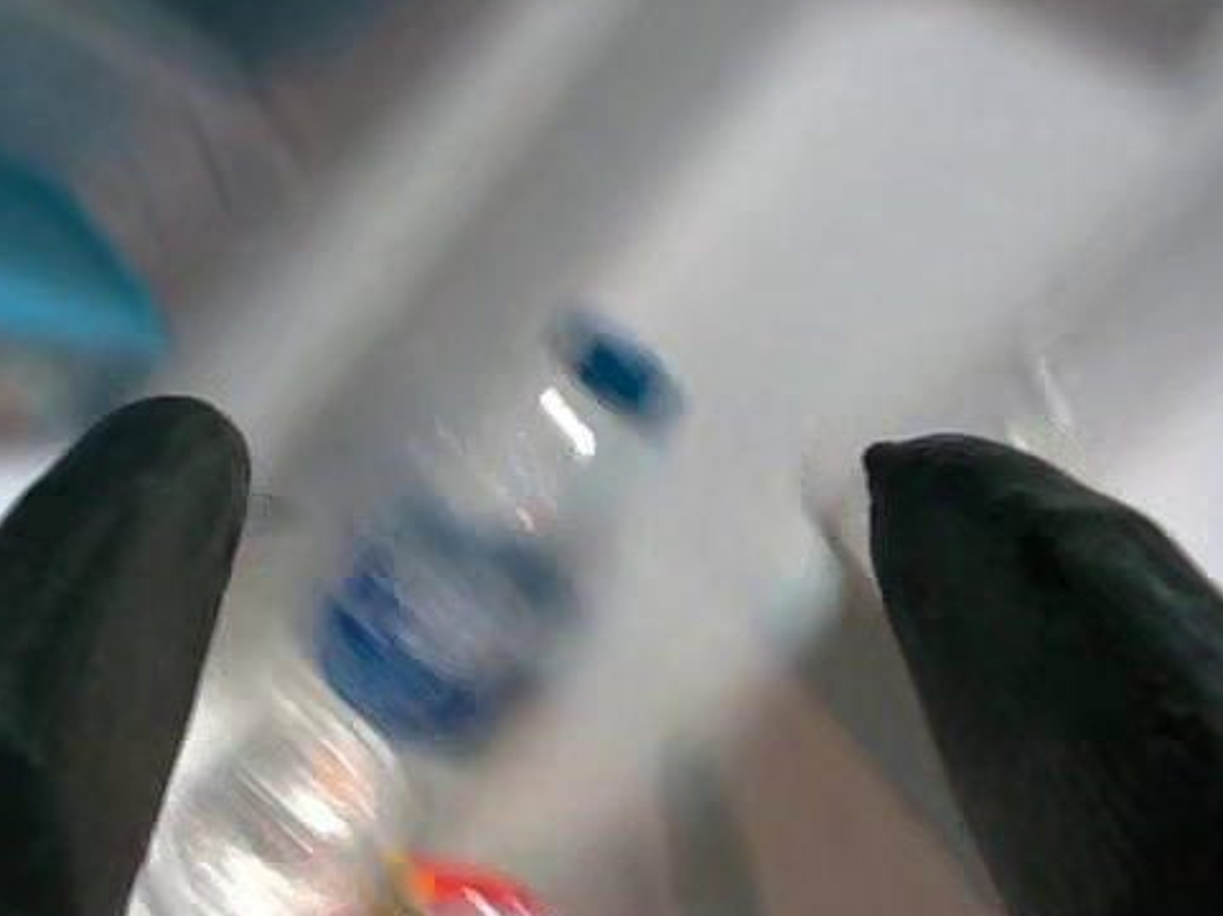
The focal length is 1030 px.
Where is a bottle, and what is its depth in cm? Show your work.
Location: (451, 609)
Edge pixels: (374, 722), (609, 329)
Size in pixels = √((609 − 374)² + (722 − 329)²) = 458 px
Real size ≈ 12.4 cm
Distance = focal length × real size ÷ size in pixels = 1030 × 12.4 ÷ 458 = 27.9 cm
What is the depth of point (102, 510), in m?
0.07
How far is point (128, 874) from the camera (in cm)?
7.2
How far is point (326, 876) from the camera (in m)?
0.29
